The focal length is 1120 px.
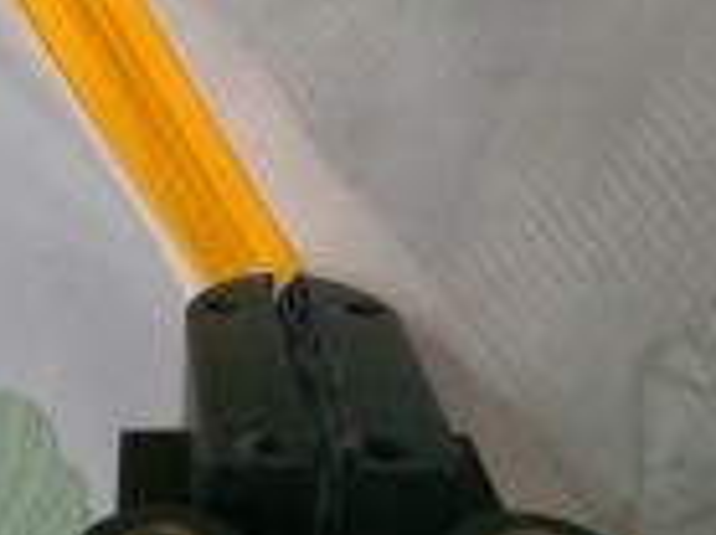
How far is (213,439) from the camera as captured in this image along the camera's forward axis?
7.9 centimetres

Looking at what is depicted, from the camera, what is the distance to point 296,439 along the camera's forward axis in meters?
0.079

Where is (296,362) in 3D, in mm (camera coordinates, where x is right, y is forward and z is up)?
(-5, 93, -8)

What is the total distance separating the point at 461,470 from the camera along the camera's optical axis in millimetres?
77

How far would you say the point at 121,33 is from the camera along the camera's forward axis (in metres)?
0.162

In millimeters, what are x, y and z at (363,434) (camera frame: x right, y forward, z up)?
(0, 80, -12)

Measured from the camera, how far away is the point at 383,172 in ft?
0.470

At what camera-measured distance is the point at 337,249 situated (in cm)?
14.5

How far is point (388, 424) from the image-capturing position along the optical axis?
82mm

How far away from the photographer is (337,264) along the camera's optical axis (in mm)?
142

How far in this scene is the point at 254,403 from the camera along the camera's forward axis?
84 millimetres
